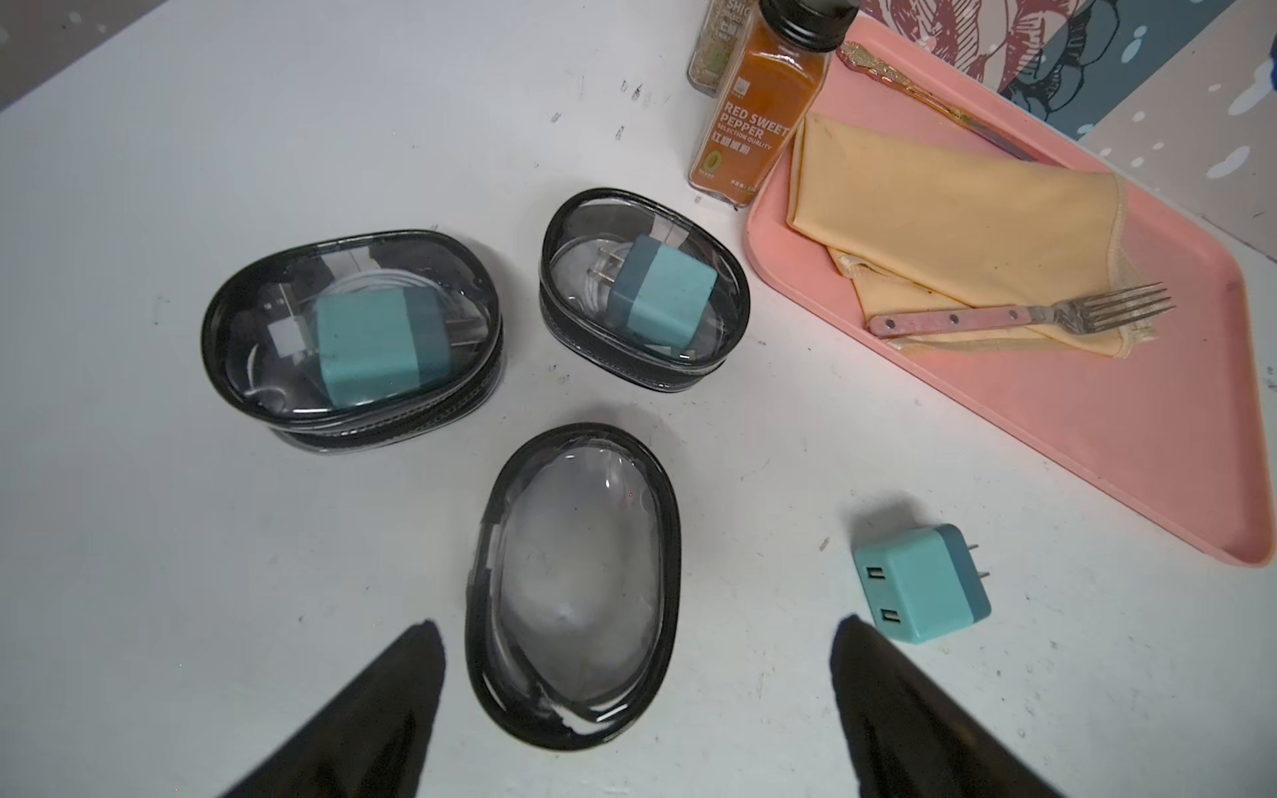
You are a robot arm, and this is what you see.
1. Moving the teal plug adapter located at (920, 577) toward the pink tray located at (1168, 444): is that a move to the left or to the right in this view?
Right.
2. Is the teal plug adapter wider than 100 mm across?
No.
3. In the camera's frame, what displacement brings the fork located at (1106, 311) to where the pink tray located at (1168, 444) is? Give left/right, up/down and forward/back. A rough figure will do.
30 mm right; 85 mm down; 11 mm back.
